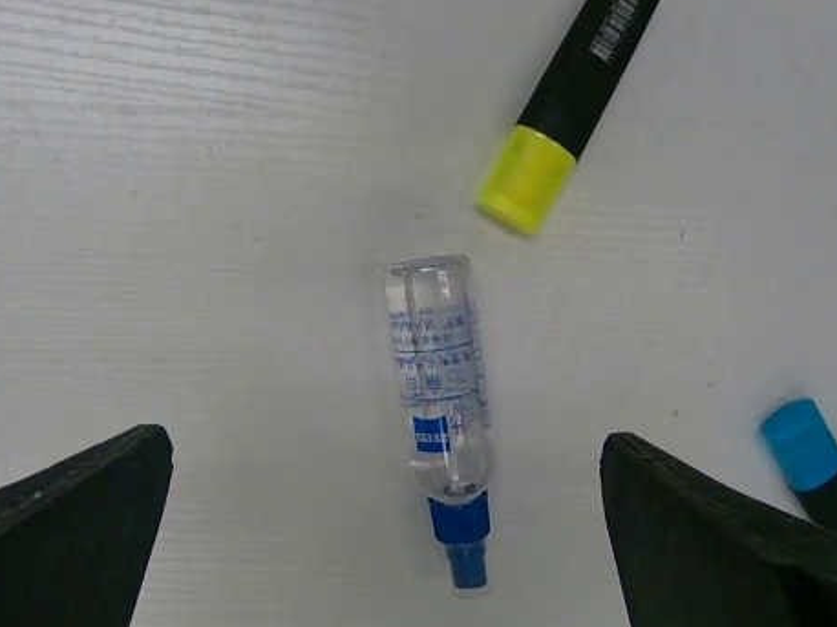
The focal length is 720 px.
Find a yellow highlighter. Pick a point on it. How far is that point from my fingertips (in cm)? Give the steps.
Where the fingertips would meet: at (381, 443), depth ≈ 14.9 cm
Yellow highlighter: at (563, 112), depth ≈ 25.8 cm
Ahead = object depth - fingertip depth = 25.8 - 14.9 = 10.9 cm
Right of the fingertips ≈ 6.2 cm
Down from the fingertips ≈ -10.7 cm
Total distance = √(ahead² + right² + down²) = √(10.9² + 6.2² + (-10.7)²) = 16.5 cm
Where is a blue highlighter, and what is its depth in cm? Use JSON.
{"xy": [819, 474], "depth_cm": 30.0}
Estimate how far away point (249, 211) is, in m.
0.258
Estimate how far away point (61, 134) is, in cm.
24.3
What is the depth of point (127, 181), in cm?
24.9
